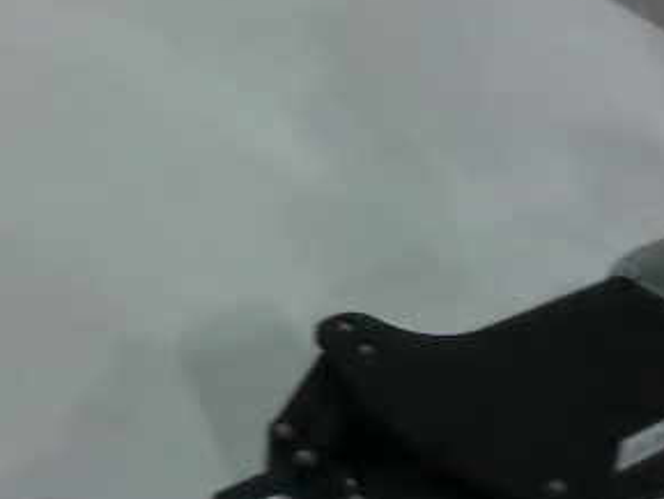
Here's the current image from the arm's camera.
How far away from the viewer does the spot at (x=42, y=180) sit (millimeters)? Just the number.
477

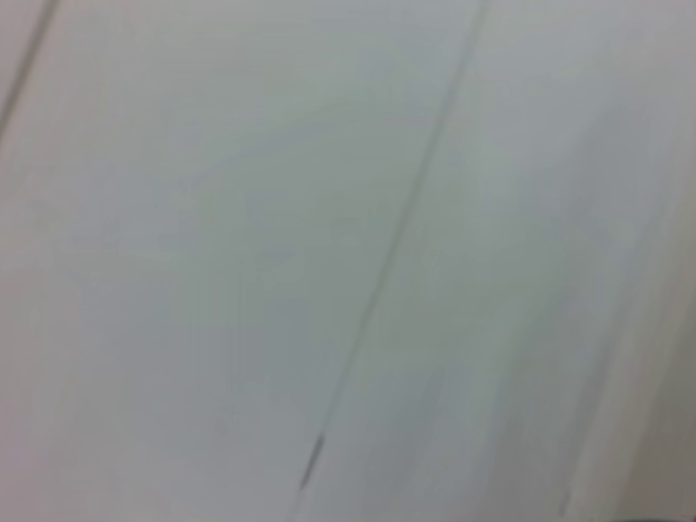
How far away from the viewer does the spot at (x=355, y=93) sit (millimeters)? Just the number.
625

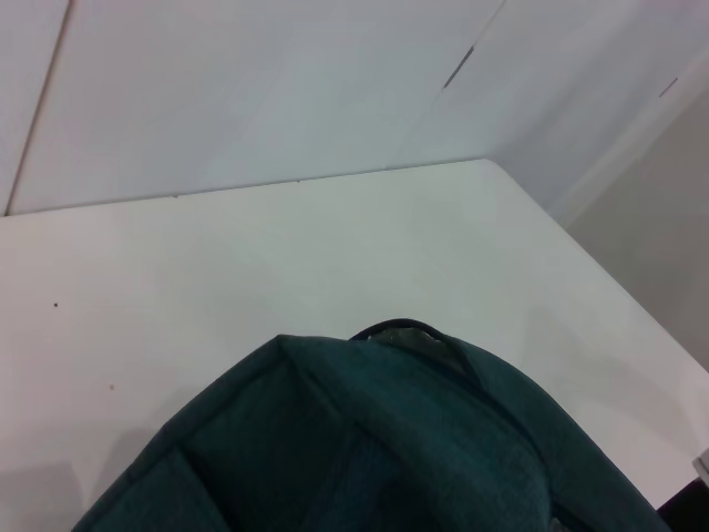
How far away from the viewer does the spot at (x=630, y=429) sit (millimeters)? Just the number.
609

